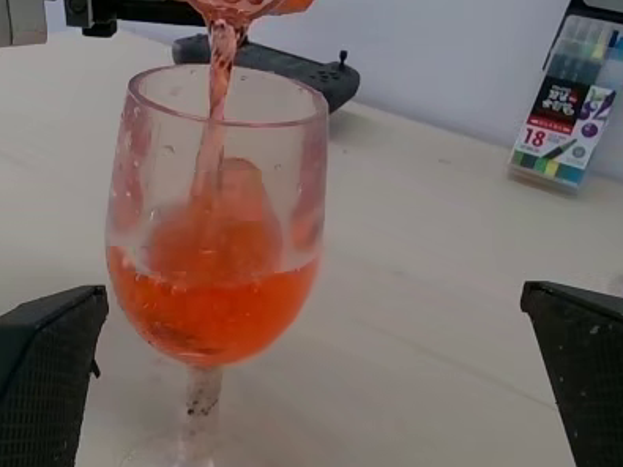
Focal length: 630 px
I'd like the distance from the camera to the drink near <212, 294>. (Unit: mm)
192 mm
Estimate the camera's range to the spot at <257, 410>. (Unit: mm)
301 mm
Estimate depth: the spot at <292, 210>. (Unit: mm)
196 mm
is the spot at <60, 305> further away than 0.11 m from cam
no
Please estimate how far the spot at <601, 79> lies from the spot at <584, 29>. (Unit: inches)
2.2 in
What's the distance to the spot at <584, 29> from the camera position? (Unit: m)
0.609 m
